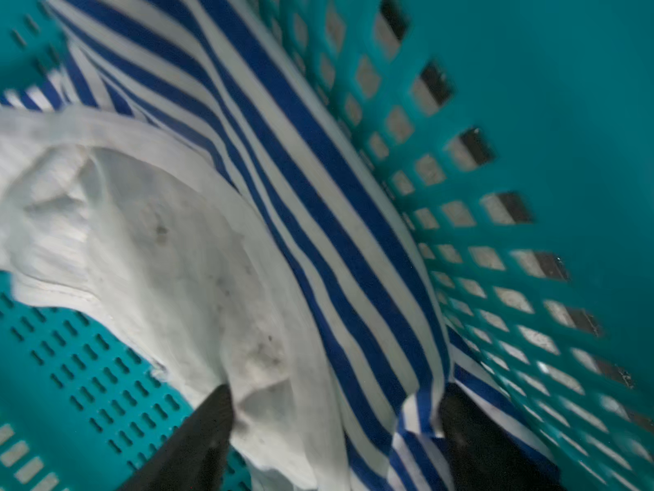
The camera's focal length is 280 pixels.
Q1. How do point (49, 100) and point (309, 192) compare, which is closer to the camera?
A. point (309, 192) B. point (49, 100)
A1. A.

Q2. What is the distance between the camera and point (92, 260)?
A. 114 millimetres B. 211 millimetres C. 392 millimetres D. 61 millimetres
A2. A.

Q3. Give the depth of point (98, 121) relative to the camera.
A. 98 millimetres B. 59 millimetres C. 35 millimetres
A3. A.

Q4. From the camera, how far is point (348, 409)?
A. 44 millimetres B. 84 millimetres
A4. B.

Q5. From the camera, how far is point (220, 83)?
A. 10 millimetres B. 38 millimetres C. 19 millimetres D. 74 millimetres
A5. D.

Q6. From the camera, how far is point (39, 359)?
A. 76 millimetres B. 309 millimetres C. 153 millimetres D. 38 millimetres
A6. C.

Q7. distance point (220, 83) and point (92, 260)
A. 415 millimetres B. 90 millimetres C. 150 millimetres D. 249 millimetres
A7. B.

